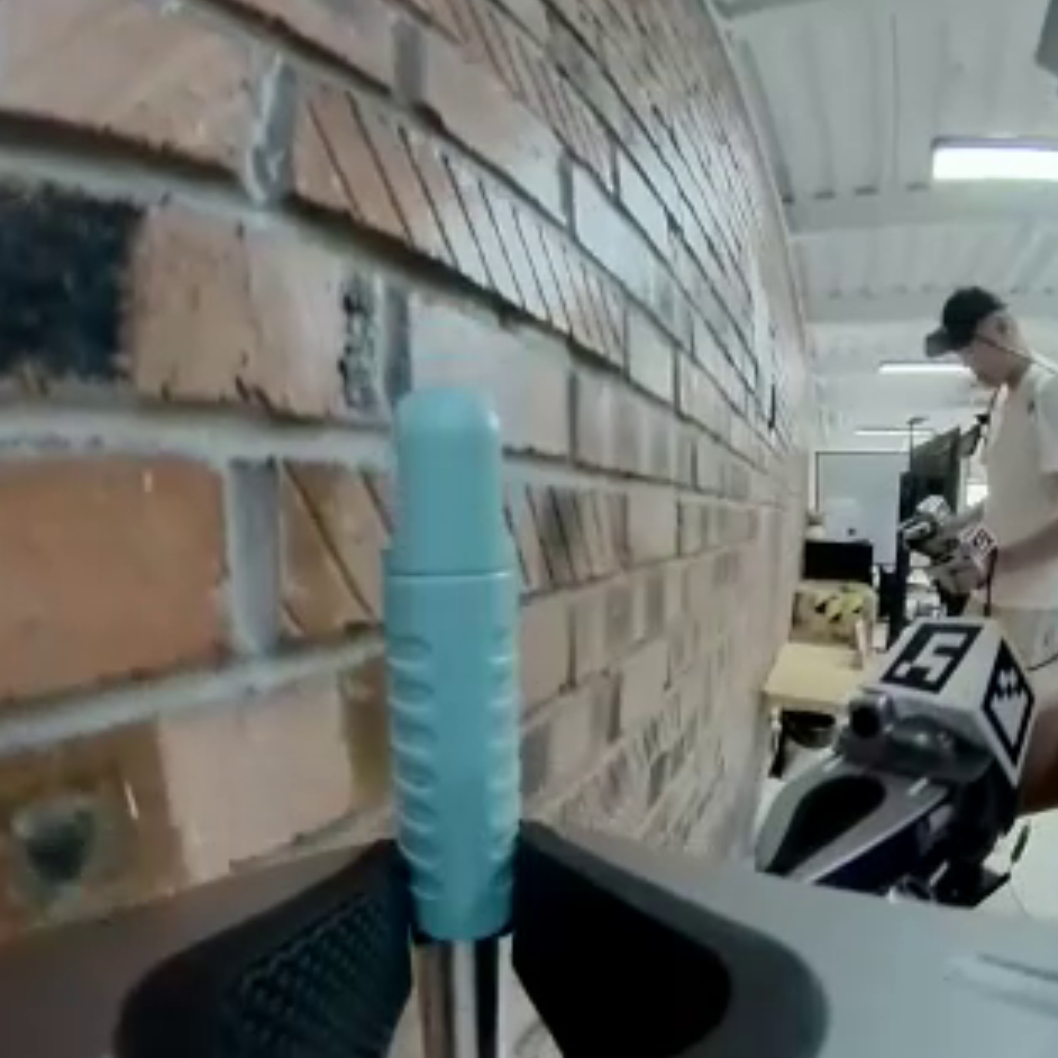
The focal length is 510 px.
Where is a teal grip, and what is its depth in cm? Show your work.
Location: (446, 567)
Edge pixels: (389, 663), (513, 663)
Span in the image = 513 - 389 = 124 px
Physical span ≈ 2.2 cm
Depth = focal length · physical span / span in the image = 510 · 2.2 / 124 = 9.0 cm
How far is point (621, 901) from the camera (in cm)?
6.7
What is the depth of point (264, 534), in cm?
12.3
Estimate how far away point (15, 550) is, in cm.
7.9
